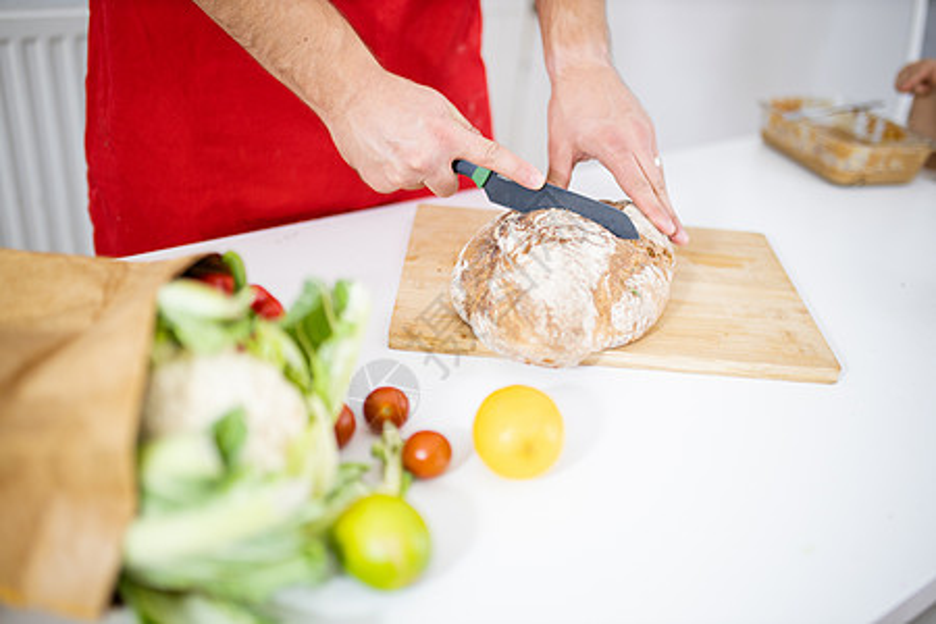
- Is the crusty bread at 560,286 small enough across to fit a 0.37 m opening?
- yep
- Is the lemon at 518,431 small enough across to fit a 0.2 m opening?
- yep
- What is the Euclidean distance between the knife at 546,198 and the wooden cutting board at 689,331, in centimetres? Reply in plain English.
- Straight-line distance, the knife at 546,198 to the wooden cutting board at 689,331: 18.9 cm.
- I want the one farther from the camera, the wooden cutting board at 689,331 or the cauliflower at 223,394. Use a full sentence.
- Depth comparison of the wooden cutting board at 689,331 and the cauliflower at 223,394: the farther is the wooden cutting board.
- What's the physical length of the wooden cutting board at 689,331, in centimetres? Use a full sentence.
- The maximum extent of the wooden cutting board at 689,331 is roughly 41.7 cm.
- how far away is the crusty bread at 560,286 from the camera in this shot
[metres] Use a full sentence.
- Looking through the camera, the crusty bread at 560,286 is about 0.905 m away.
